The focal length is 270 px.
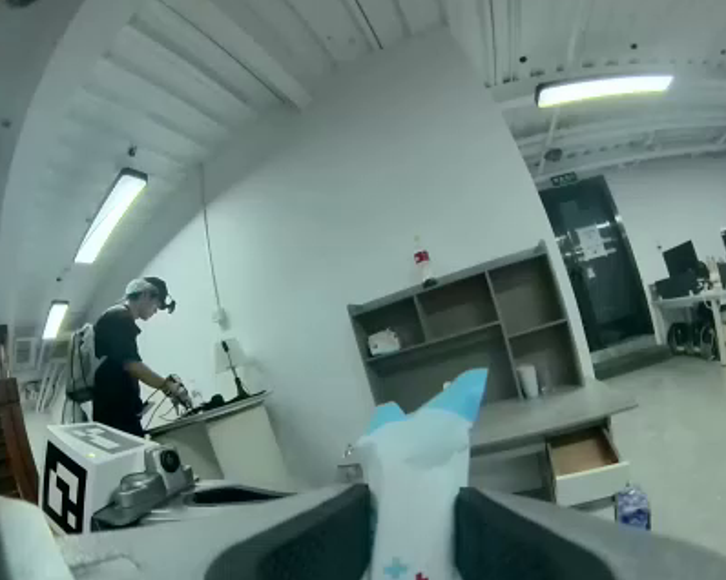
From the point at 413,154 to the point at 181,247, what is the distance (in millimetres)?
1855

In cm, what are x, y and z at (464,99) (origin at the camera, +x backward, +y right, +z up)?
(-127.5, 47.1, 101.2)

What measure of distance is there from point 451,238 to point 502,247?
0.231 meters

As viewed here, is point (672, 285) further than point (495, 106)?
Yes

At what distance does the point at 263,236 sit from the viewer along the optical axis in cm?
169.8

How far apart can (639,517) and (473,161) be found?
170.2 cm

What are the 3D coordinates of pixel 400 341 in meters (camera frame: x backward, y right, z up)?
(-1.239, 0.169, -0.237)

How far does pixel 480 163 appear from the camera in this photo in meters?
1.197

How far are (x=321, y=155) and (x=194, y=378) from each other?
1.741 metres

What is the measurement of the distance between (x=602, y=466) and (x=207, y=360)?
7.352ft

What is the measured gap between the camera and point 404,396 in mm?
1217

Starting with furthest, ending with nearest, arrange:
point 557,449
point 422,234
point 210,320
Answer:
point 210,320, point 422,234, point 557,449

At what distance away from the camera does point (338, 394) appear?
1.353 m

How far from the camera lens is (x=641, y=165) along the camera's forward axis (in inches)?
104.73

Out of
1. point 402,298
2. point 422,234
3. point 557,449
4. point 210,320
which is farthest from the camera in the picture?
point 210,320

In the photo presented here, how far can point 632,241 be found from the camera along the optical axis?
8.769 feet

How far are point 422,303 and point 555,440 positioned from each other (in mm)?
766

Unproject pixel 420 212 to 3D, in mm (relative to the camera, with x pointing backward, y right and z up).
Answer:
(-1286, 260, 371)

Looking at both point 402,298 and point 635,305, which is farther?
point 635,305

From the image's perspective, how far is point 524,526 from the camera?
4.7 centimetres

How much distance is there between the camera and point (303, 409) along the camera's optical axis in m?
1.437

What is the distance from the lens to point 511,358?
3.057 feet

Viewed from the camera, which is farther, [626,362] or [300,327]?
[626,362]
